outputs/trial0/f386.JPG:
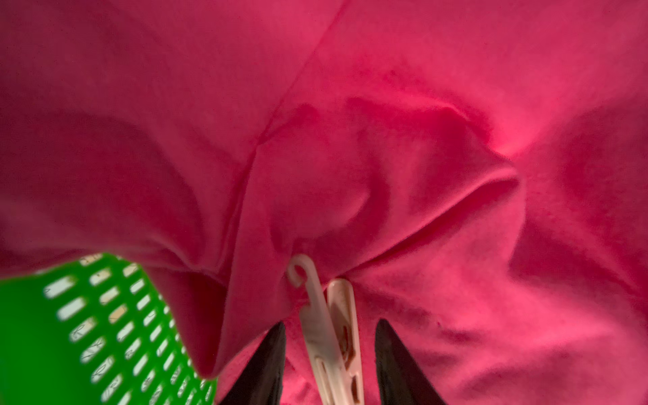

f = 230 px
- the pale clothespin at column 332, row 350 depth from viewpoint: 8.8 cm
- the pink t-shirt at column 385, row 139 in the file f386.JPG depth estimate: 8.1 cm
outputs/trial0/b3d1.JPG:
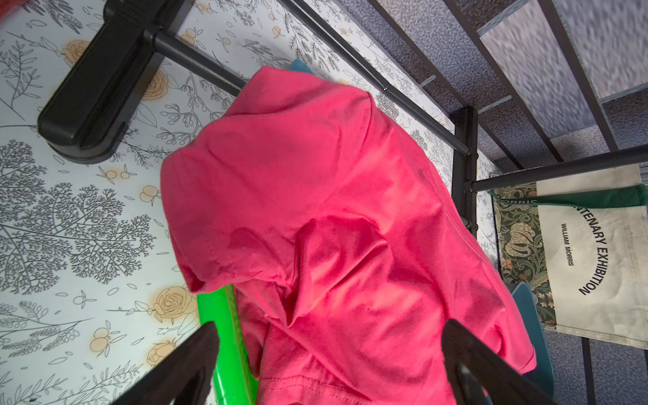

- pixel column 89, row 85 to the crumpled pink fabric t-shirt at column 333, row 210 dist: 21.4 cm
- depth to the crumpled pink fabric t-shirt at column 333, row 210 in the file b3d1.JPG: 22.2 cm
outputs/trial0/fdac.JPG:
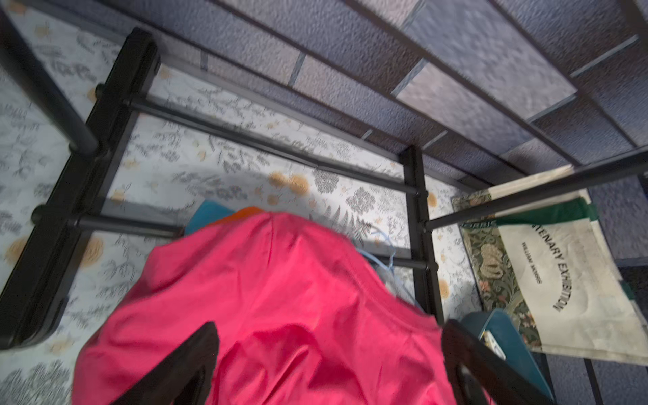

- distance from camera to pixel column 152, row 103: 31.8 cm
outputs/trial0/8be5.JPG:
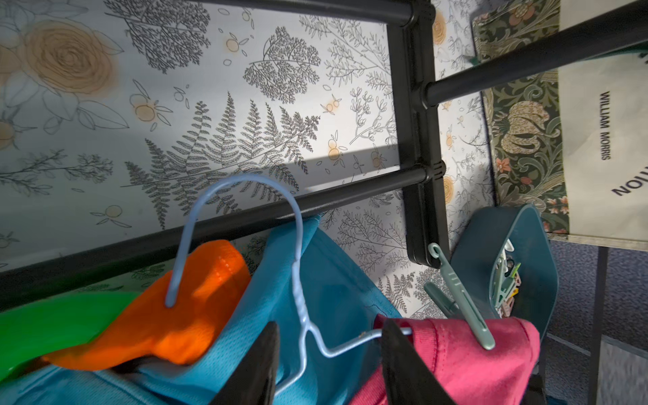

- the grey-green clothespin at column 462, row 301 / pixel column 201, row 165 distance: 22.7 cm
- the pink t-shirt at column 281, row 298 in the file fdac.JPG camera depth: 25.4 cm
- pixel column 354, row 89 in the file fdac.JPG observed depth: 44.3 cm
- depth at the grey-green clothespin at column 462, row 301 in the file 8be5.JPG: 17.7 cm
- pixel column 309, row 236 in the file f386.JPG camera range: 8.5 cm
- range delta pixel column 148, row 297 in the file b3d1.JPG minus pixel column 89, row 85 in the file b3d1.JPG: 2.9 cm
